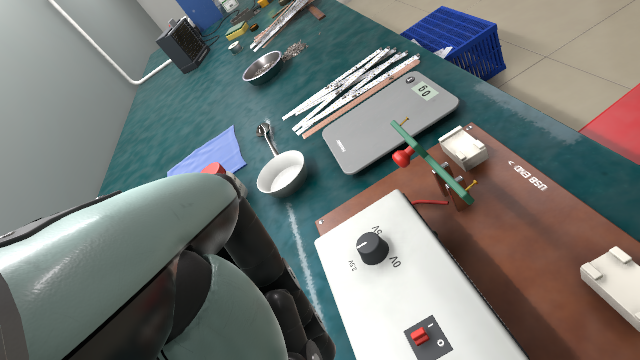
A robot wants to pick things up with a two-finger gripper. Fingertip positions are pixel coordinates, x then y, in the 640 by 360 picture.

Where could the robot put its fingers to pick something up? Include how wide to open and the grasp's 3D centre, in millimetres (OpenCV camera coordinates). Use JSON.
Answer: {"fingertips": [[354, 265], [393, 235]], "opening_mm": 51, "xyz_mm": [56, 73, 382]}

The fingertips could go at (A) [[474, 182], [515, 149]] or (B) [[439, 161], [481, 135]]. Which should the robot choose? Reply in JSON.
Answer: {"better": "B", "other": "misses"}

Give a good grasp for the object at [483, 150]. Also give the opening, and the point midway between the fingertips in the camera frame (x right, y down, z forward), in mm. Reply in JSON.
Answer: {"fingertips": [[445, 163], [482, 139]], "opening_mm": 59, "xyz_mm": [201, -39, 516]}

